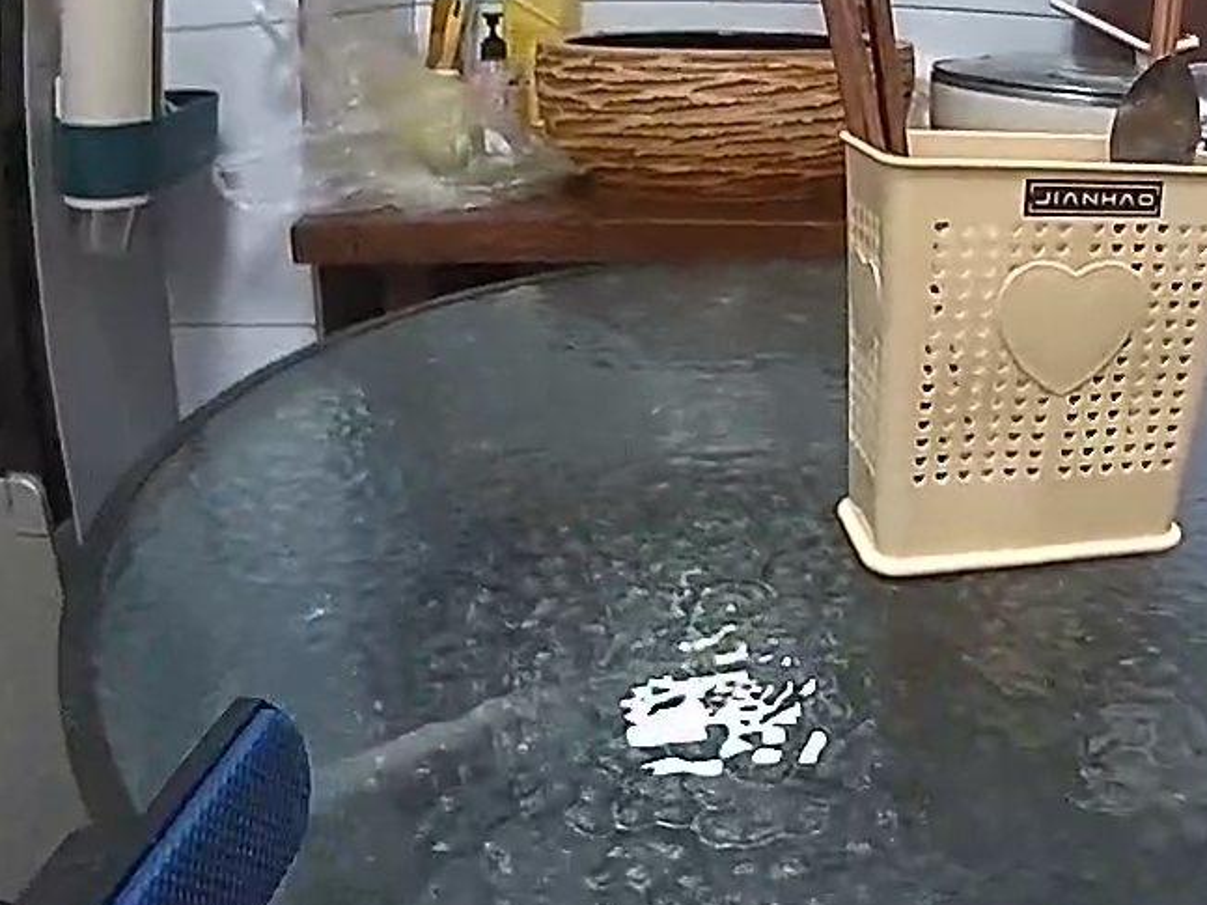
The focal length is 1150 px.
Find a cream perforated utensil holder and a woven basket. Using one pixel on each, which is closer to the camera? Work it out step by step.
Cream perforated utensil holder: at (1028, 286), depth ~ 39.1 cm
Woven basket: at (665, 109), depth ~ 100.4 cm
Depths: 39.1 < 100.4
Answer: cream perforated utensil holder
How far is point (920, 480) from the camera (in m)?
0.418
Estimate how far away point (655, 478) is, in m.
0.505
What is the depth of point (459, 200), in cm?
103.3
